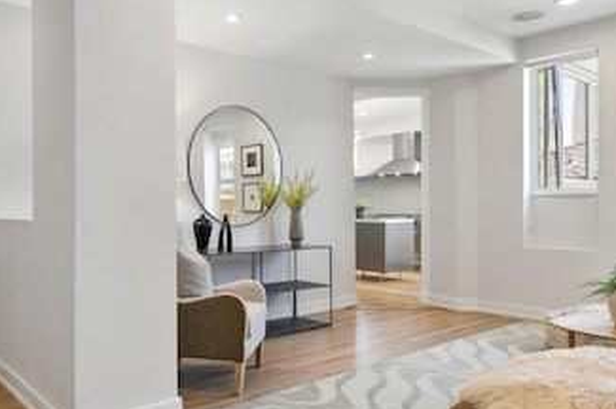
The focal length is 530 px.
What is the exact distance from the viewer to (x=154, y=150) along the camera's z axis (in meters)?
2.47

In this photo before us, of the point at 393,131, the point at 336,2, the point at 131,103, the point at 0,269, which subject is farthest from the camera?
the point at 393,131

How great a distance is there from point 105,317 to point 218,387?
40.5 inches

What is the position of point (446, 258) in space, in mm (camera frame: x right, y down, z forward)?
(1411, 575, 5893)

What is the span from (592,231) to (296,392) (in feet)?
11.4

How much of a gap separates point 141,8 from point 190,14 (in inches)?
58.4

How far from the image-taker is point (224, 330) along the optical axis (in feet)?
9.65

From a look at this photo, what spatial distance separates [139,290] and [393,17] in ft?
8.99

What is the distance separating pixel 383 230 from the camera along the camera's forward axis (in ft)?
25.5

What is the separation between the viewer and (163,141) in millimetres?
2505

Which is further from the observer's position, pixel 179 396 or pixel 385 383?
pixel 385 383

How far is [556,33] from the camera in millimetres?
5238

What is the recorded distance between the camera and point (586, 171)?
17.5 ft

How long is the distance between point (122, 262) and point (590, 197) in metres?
4.42

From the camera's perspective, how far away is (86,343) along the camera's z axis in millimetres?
2230

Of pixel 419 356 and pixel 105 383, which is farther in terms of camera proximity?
pixel 419 356

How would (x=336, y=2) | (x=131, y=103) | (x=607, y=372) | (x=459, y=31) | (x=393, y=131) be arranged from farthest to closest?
(x=393, y=131), (x=459, y=31), (x=336, y=2), (x=131, y=103), (x=607, y=372)

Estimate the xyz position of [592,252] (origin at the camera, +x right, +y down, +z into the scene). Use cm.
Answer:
(240, 42, 499)

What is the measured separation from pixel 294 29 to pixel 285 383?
267 centimetres

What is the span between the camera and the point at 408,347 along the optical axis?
163 inches

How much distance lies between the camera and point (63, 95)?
2.32 metres

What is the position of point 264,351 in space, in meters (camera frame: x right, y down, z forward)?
(-0.34, 1.08, 3.91)

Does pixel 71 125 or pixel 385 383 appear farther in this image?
pixel 385 383
